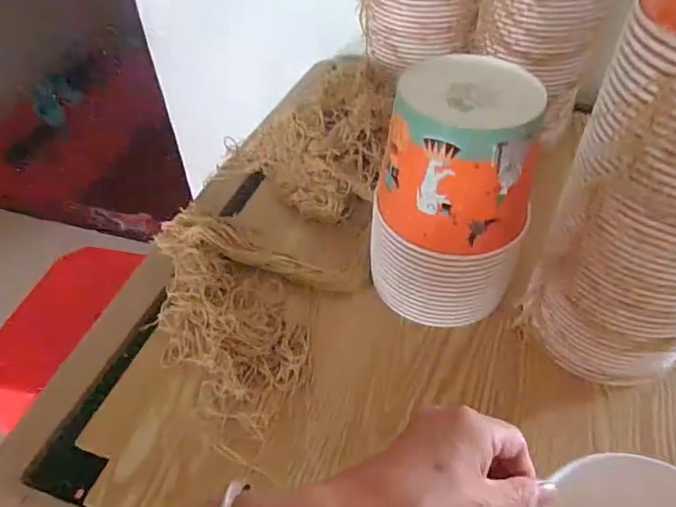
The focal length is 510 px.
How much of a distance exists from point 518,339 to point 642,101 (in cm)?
28.6

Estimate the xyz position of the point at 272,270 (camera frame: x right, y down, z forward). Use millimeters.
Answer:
(-76, 20, 597)

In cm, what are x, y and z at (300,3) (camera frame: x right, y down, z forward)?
(-6.2, -42.1, 86.2)

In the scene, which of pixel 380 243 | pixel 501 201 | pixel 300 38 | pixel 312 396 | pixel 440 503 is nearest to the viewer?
pixel 440 503

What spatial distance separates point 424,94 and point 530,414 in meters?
0.323

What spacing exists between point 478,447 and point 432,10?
618 mm

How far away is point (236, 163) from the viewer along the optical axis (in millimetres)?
791

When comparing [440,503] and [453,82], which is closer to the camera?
[440,503]

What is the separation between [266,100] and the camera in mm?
944

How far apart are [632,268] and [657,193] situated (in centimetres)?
7.5

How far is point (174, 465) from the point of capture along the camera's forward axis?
46.8 cm

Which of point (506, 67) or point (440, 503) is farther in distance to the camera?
point (506, 67)

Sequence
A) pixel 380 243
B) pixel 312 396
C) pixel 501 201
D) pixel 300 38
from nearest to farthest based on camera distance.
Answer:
1. pixel 501 201
2. pixel 312 396
3. pixel 380 243
4. pixel 300 38

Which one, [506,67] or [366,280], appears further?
[366,280]

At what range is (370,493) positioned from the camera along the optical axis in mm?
260

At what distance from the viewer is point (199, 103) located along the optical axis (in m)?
0.927

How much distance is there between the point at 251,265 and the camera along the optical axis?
23.51 inches

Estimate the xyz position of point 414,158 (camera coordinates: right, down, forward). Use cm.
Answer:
(6.8, -8.4, 44.8)

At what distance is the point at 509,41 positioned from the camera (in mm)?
672

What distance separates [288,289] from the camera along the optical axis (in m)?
0.587

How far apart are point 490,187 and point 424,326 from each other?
0.614 ft

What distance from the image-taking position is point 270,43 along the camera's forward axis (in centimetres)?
89.6

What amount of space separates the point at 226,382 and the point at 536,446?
0.304 metres
